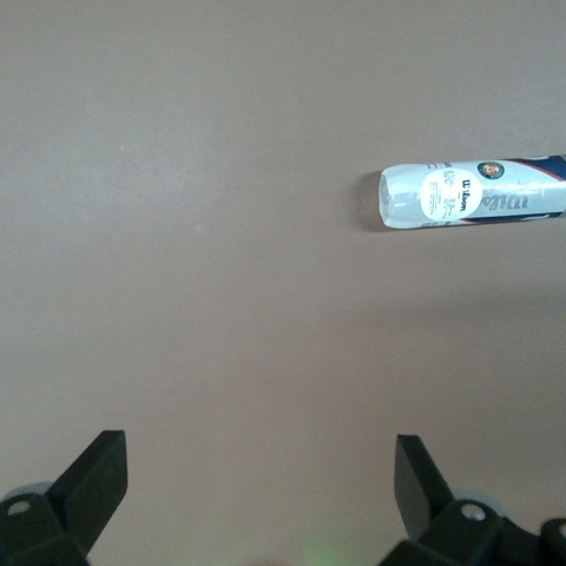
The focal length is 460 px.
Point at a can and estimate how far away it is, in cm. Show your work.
Location: (421, 195)
Edge pixels: (477, 162), (481, 223)
Apparent size = √((481 - 477)² + (223 - 162)²) = 61 px
Physical size ≈ 7.1 cm
Distance from the camera = focal length × physical size / apparent size = 460 × 7.1 / 61 = 53.5 cm
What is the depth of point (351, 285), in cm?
59.6
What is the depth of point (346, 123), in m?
0.557
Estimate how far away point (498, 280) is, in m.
0.598
